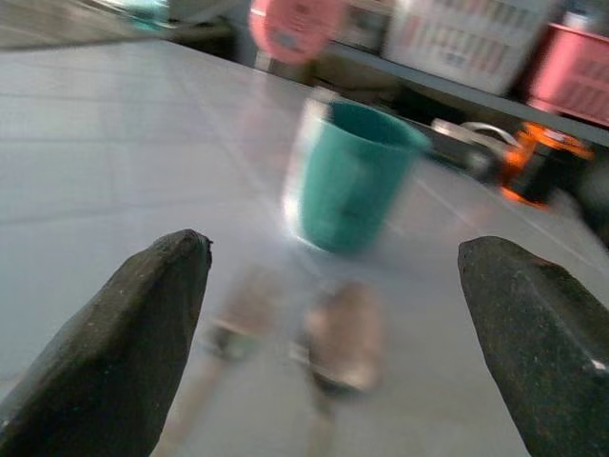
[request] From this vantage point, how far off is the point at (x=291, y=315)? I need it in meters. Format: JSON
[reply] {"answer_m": 0.222}
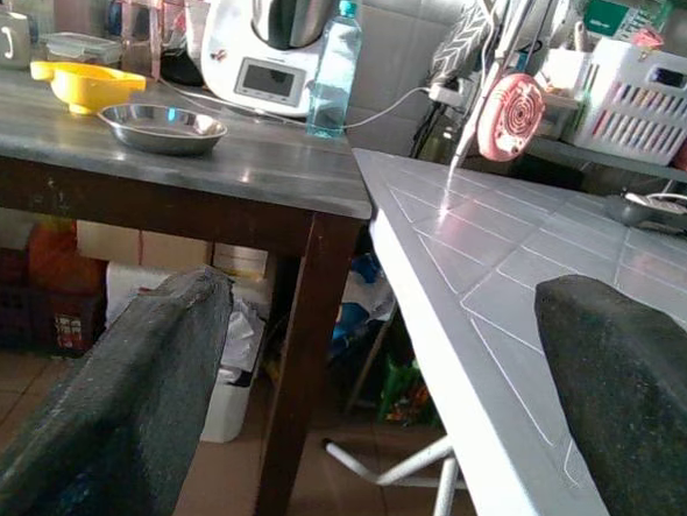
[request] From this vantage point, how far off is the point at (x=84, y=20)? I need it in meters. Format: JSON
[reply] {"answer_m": 1.016}
